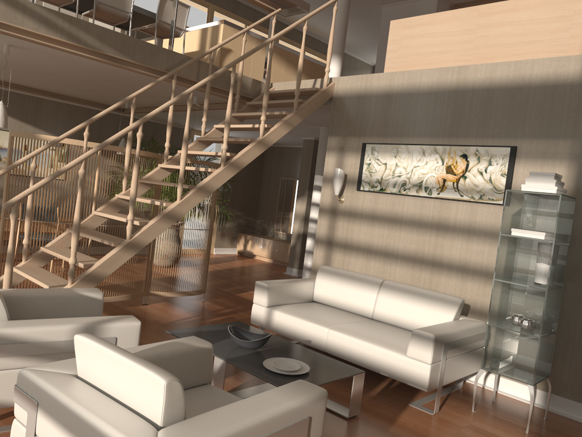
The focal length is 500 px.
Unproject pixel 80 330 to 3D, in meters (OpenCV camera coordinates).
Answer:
(-1.09, 0.58, 2.61)

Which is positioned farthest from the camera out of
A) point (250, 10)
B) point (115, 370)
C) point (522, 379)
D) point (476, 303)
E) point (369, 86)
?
point (250, 10)

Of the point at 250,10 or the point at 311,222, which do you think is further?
the point at 250,10

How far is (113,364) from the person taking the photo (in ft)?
5.93

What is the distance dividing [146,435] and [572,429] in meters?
3.18

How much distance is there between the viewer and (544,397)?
152 inches

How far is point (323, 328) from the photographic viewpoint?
398 centimetres

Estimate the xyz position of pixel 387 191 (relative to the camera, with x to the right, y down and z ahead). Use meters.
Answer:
(0.94, -0.26, 4.91)

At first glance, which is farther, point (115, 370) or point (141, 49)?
point (141, 49)

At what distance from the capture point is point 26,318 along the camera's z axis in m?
3.08

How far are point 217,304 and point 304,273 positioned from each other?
1.72m

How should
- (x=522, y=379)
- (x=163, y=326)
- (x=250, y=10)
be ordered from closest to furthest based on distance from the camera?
(x=522, y=379), (x=163, y=326), (x=250, y=10)

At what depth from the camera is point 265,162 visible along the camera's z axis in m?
11.0

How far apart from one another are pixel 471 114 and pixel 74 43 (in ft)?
11.6

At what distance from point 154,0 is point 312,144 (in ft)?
12.1

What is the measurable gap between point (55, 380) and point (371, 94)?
13.4 ft

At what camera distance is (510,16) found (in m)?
4.39

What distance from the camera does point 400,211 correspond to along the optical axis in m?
4.82

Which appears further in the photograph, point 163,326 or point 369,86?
point 369,86

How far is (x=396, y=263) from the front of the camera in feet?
15.8

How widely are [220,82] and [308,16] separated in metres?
1.25

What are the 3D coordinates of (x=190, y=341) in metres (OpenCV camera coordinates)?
(-0.51, 0.62, 2.56)

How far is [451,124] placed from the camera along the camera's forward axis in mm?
4508
